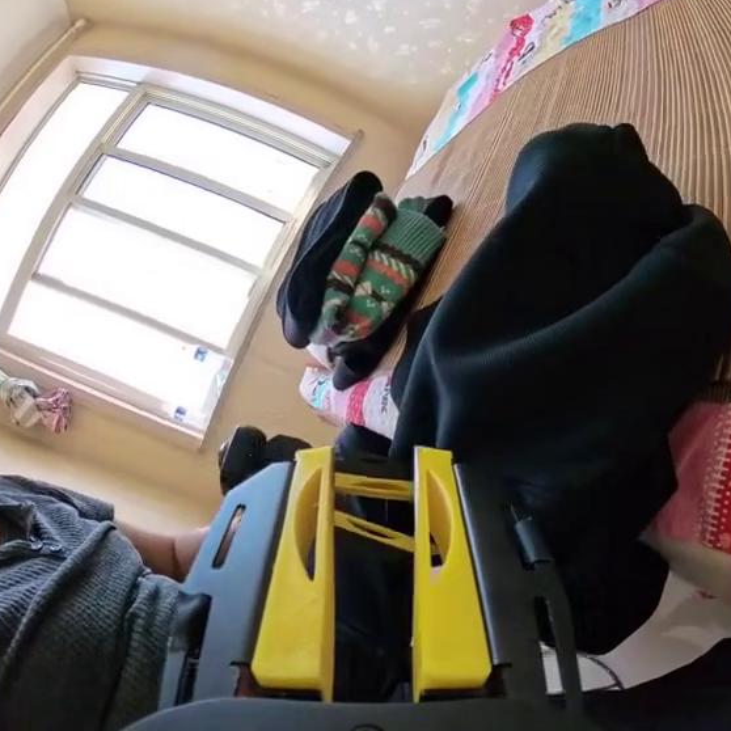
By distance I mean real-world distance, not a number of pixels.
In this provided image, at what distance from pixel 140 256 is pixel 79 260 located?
37.1 cm

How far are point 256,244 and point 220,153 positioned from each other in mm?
658

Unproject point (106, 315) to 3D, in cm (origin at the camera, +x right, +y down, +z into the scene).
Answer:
(-134.2, -33.7, 167.5)

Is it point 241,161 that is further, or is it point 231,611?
point 241,161

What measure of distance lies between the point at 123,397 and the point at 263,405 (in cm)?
72.8

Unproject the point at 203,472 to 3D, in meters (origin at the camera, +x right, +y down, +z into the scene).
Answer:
(-0.809, 0.496, 1.654)

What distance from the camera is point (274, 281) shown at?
6.185ft

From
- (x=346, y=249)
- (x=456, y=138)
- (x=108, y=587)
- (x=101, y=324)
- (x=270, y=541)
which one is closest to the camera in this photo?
(x=270, y=541)

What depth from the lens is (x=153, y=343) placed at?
1739 millimetres

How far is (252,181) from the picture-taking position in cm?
200.4

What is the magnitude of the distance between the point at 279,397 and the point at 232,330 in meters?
0.446

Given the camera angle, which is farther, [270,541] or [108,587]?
[108,587]

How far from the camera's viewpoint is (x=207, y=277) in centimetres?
187.3

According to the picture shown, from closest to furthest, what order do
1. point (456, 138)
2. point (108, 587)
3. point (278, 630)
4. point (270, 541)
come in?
point (278, 630)
point (270, 541)
point (108, 587)
point (456, 138)

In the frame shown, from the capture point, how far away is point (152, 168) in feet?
6.001

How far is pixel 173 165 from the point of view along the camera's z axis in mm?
1863

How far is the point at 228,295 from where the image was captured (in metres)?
1.902

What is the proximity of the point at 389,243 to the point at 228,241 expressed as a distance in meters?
1.571

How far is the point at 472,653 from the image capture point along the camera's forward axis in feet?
0.167

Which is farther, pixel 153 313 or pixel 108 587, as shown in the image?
pixel 153 313

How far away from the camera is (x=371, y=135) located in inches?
76.92

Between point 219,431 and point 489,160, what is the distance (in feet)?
5.248

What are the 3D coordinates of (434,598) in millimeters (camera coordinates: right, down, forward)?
(14, 46, 63)
